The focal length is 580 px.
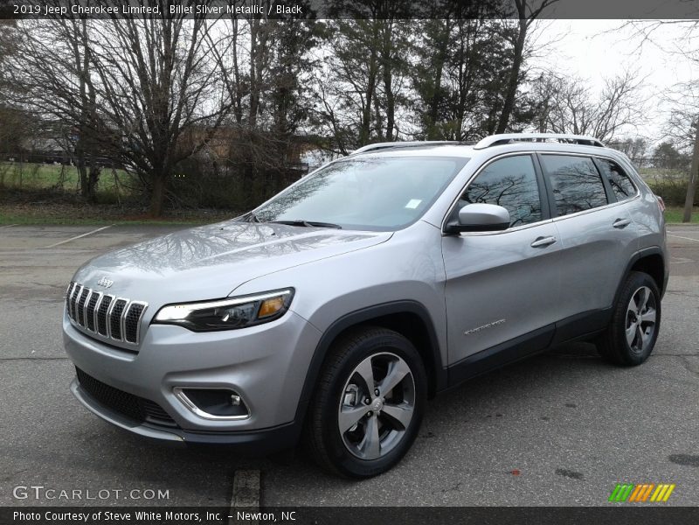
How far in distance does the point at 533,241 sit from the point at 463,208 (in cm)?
76

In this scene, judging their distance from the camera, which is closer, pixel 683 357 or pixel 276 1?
pixel 683 357

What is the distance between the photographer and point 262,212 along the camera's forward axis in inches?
163

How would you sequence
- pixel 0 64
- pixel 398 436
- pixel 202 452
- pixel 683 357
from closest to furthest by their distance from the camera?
pixel 202 452, pixel 398 436, pixel 683 357, pixel 0 64

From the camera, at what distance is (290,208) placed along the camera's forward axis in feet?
13.0

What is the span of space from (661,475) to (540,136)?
96.0 inches

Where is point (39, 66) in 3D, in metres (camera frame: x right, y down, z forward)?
(-9.35, -5.92, 17.59)

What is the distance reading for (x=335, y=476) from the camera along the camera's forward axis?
2.88m

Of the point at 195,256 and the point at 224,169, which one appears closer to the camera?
the point at 195,256

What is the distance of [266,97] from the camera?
68.5 feet

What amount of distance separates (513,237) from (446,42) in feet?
84.7

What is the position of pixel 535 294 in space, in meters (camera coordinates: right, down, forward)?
(1.18, 0.20, 3.70)

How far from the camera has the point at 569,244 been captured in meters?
3.94

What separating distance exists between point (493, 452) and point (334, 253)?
4.79 feet

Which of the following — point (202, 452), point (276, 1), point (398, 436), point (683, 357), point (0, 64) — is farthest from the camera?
point (276, 1)

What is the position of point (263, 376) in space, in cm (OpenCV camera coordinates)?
(-37, 49, 248)

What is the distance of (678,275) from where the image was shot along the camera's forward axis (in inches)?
364

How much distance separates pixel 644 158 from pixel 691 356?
38.1 m

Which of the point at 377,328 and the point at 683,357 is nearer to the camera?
the point at 377,328

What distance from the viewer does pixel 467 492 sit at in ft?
9.30

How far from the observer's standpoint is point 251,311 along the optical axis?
2494 millimetres

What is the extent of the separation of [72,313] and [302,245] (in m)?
1.27

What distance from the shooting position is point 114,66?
60.7 ft
